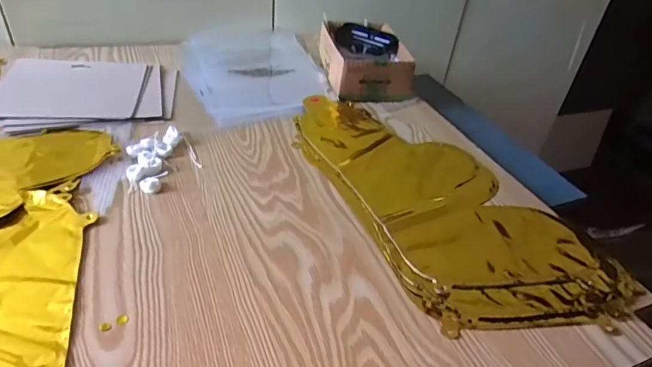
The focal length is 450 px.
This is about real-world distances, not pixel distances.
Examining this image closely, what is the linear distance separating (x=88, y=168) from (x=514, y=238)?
0.506m

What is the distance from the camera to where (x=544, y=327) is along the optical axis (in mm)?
416

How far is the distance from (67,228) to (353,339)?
0.308 m

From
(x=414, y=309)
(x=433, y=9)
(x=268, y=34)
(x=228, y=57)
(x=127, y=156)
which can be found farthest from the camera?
(x=433, y=9)

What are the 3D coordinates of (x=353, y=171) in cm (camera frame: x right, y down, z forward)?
(3.6, -1.6, 58.7)

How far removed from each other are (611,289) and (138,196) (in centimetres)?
51.2

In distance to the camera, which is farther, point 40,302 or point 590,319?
point 590,319

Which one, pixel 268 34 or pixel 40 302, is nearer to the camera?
pixel 40 302

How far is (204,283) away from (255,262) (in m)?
0.053

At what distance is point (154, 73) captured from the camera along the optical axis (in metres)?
0.751

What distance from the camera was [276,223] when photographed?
499 mm

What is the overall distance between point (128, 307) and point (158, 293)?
0.027 m

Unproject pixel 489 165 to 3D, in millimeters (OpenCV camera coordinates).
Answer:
(232, -26, 637)

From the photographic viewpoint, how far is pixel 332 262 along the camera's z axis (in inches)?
18.05

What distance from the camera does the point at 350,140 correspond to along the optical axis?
2.106 feet

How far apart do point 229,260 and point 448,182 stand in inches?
11.73

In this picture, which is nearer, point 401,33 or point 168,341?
point 168,341

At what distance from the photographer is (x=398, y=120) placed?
71.6cm

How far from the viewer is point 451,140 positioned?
680 mm

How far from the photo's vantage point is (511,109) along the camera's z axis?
53.98 inches

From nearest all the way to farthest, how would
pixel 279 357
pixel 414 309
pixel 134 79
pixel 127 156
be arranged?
pixel 279 357 < pixel 414 309 < pixel 127 156 < pixel 134 79

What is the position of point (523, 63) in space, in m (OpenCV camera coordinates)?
(0.566, -0.343, 1.288)

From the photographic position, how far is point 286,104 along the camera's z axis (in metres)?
0.713
